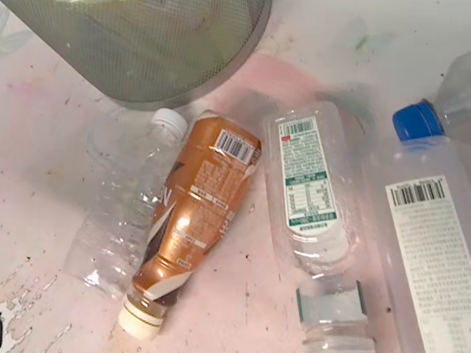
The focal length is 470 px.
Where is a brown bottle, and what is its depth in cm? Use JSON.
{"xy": [220, 154], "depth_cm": 34.6}
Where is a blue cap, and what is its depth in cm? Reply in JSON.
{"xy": [417, 118], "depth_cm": 31.8}
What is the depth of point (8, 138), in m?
0.547
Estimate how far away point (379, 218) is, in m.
0.288
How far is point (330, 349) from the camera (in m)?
0.272
